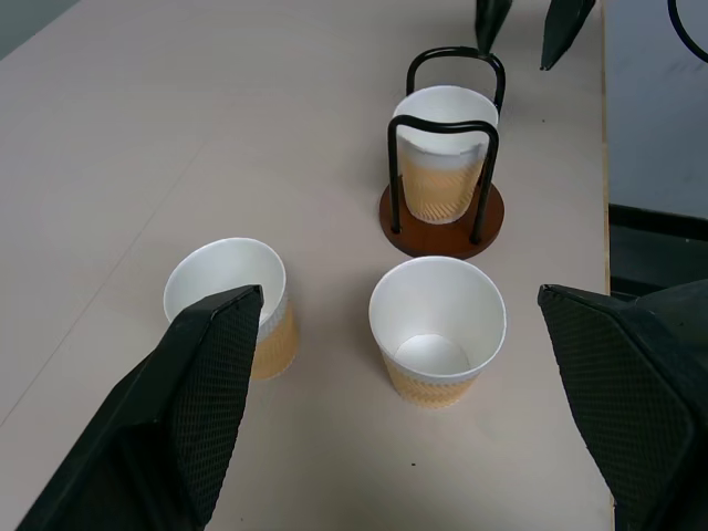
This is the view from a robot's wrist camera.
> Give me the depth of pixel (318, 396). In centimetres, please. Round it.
30 cm
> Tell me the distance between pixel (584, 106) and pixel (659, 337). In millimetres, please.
438 mm
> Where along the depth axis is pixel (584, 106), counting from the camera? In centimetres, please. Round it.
43 cm
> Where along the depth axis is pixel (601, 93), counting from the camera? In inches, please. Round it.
17 in
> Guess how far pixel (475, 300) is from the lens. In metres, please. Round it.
0.26 m
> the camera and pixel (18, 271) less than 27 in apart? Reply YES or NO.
YES
